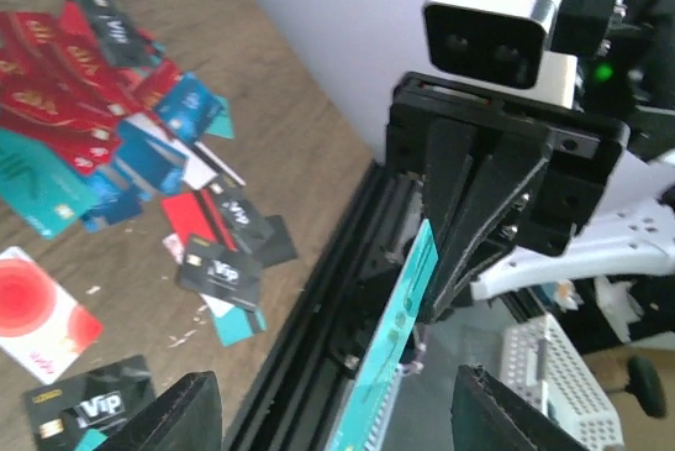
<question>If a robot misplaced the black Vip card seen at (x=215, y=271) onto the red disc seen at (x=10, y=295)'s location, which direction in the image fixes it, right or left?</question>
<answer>Right.</answer>
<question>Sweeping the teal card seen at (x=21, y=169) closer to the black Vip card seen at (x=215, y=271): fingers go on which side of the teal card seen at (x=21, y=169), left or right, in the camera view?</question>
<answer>Left.</answer>
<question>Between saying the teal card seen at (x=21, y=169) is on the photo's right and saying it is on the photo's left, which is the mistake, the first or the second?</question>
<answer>The first.</answer>
